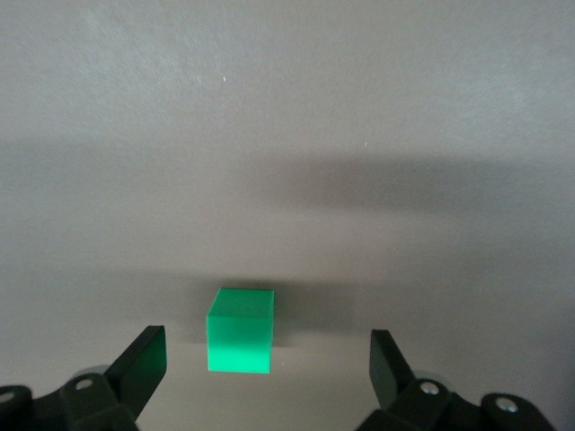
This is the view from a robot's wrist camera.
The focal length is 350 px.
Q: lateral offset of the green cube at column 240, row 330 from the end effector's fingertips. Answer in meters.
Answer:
That's 0.016 m to the left.
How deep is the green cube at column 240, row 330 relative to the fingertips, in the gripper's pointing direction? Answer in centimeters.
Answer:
The green cube at column 240, row 330 is 2.1 cm ahead.
